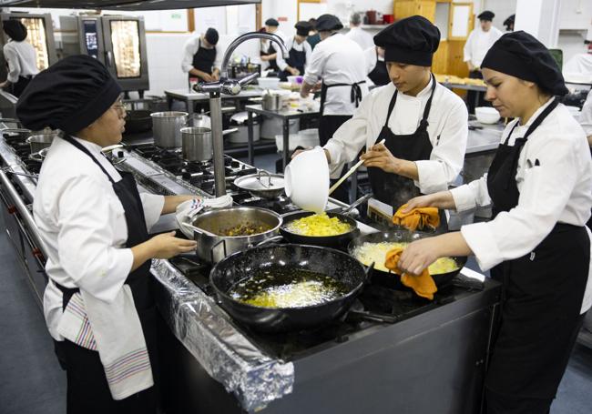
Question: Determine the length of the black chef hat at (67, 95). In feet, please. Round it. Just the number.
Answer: 1

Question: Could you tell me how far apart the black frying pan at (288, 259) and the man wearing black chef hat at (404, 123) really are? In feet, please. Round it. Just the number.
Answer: 3

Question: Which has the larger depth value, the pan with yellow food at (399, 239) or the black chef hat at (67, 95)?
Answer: pan with yellow food

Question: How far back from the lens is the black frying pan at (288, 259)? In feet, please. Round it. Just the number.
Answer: 8

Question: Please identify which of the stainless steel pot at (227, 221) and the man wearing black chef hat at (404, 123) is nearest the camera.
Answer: stainless steel pot

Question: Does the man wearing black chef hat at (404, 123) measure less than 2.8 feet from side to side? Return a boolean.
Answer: true

